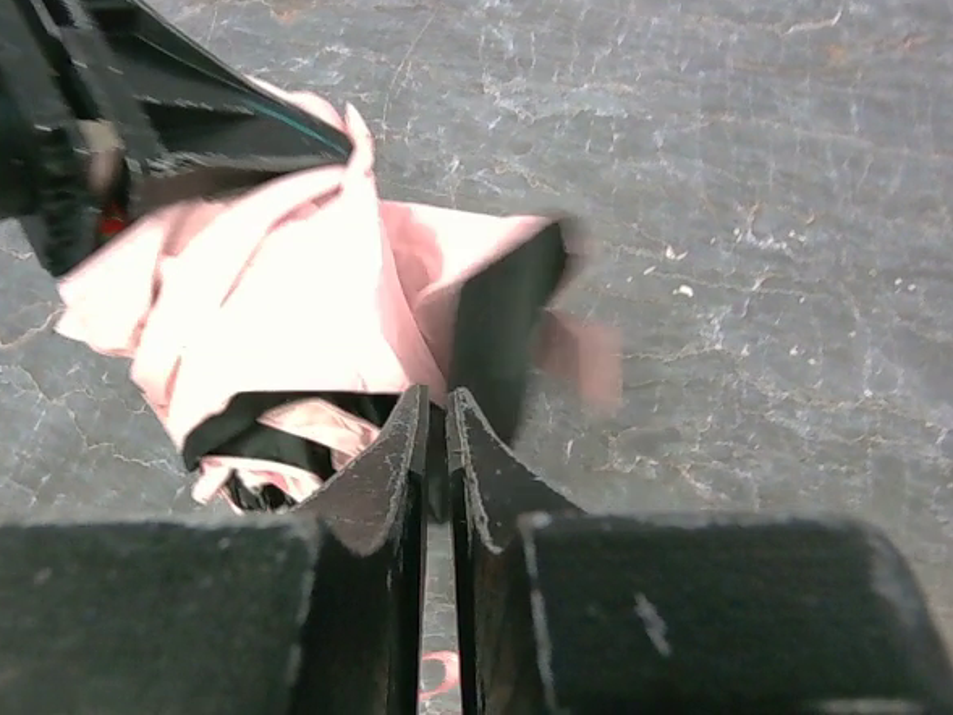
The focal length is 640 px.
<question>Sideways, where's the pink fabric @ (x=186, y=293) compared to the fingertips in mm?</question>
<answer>73 millimeters left</answer>
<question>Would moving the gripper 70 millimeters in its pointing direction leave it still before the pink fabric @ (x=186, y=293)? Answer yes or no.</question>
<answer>No</answer>
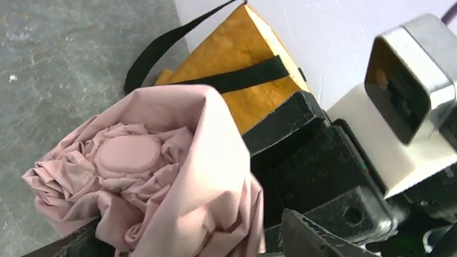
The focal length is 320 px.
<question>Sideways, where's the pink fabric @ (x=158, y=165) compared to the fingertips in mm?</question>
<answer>14 millimeters left</answer>
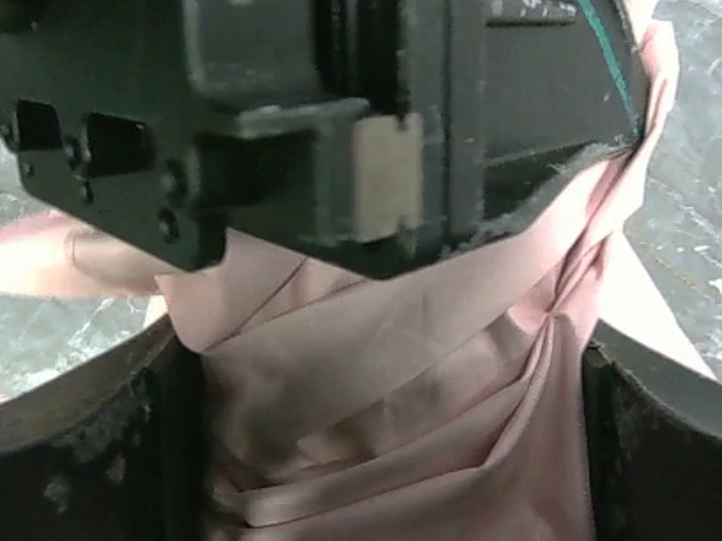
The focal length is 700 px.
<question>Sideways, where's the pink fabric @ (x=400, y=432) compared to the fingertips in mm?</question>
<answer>4 millimeters right</answer>
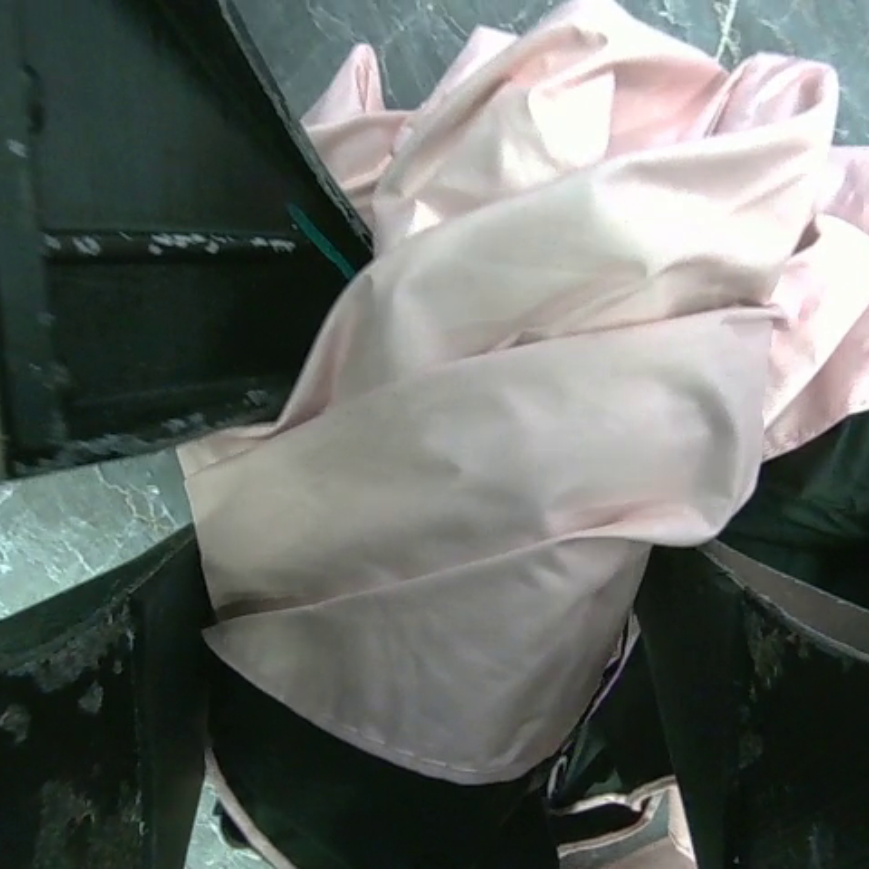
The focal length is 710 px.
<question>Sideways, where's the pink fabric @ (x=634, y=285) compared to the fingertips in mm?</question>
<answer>29 millimeters right</answer>
